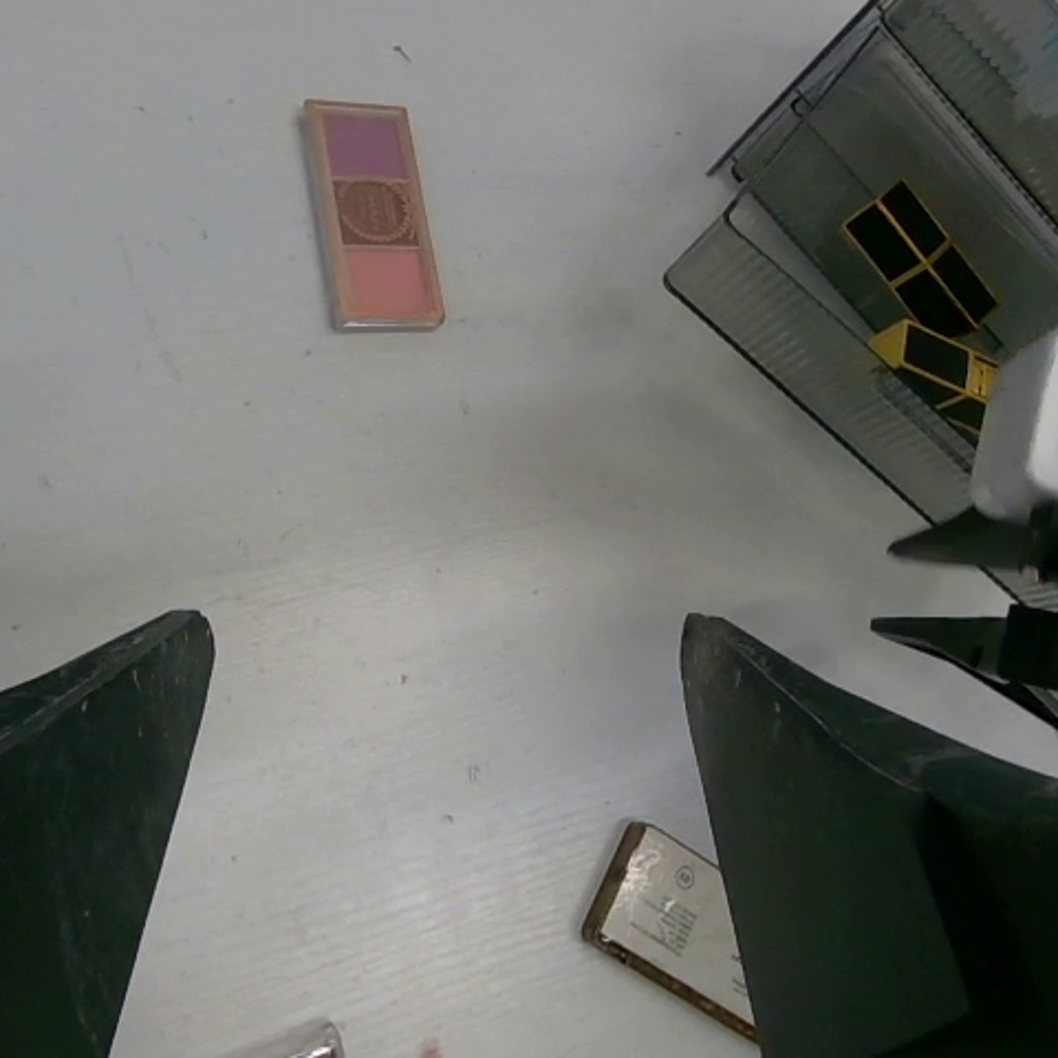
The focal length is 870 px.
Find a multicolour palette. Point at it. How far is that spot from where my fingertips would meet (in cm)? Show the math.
Where the fingertips would meet: at (441, 635), depth ≈ 14.9 cm
Multicolour palette: at (384, 281), depth ≈ 37.0 cm
Forward = object depth - fingertip depth = 37.0 - 14.9 = 22.1 cm
Right of the fingertips ≈ -3.2 cm
Down from the fingertips ≈ -12.6 cm
Total distance = √(forward² + right² + down²) = √(22.1² + (-3.2)² + (-12.6)²) = 25.6 cm
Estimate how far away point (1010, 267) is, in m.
0.412
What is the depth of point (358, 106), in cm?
38.5
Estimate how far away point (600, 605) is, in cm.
37.4
